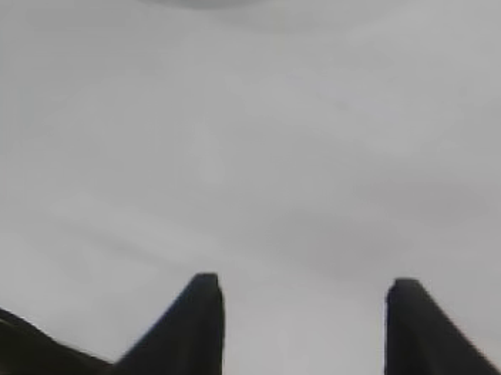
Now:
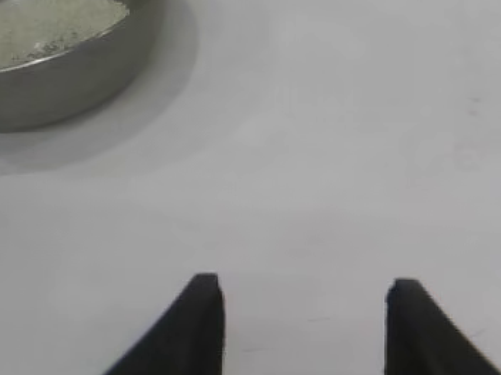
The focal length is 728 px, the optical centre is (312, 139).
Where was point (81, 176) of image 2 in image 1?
[236, 24]
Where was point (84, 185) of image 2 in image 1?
[237, 34]
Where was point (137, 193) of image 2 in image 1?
[290, 56]
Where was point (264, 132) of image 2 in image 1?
[440, 16]
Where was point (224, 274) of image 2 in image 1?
[364, 169]
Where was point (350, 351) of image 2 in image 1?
[484, 288]
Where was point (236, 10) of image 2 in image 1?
out of view
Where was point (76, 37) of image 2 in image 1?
out of view
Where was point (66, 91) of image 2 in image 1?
out of view
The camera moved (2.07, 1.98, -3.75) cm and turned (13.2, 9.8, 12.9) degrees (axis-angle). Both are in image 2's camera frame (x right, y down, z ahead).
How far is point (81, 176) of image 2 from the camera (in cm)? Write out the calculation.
Same point in image 1: (236, 24)
Lens distortion: small
Without the rotation = (236, 24) rotated by (-13.2, -9.8, -12.9) degrees = (102, 225)
Shift in y = 225 − 176 = 49 px
Pixels from centre = 225 − 139 = 86 px
Depth = (focal length × move down − pixels from centre × move ahead) / shift = (728 × 1.98 − 86 × (-3.75)) / 49 = (1441.44 − (-322.5)) / 49 = 1763.94 / 49 = 36.0 cm
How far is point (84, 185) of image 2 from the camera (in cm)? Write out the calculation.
Same point in image 1: (237, 34)
Lens distortion: small
Without the rotation = (237, 34) rotated by (-13.2, -9.8, -12.9) degrees = (105, 235)
Shift in y = 235 − 185 = 50 px
Pixels from centre = 235 − 139 = 96 px
Depth = (focal length × move down − pixels from centre × move ahead) / shift = (728 × 1.98 − 96 × (-3.75)) / 50 = (1441.44 − (-360)) / 50 = 1801.44 / 50 = 36.0 cm
